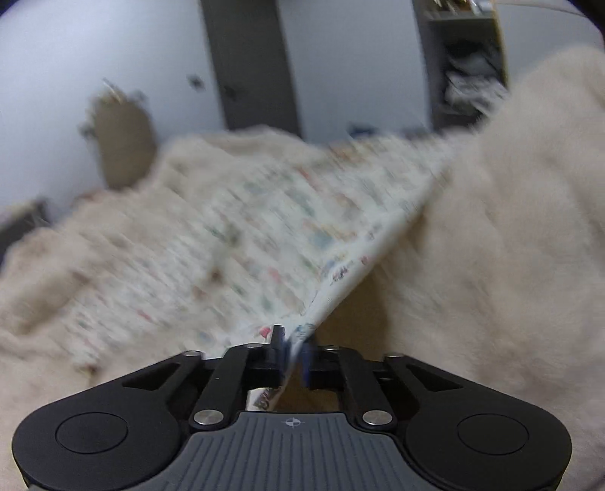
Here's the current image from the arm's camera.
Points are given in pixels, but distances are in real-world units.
[INFO] the point at (72, 369) to the point at (254, 379) dist: 0.4 m
[INFO] viewer distance to the point at (254, 379): 0.1 m
[INFO] farther one between the point at (72, 369) and the point at (257, 124): The point at (257, 124)
[INFO] lens-to-point at (323, 371) distance: 0.1 m
[INFO] the point at (156, 119) camera depth: 1.8 m
[INFO] the point at (257, 124) / the point at (53, 213) distance: 1.9 m
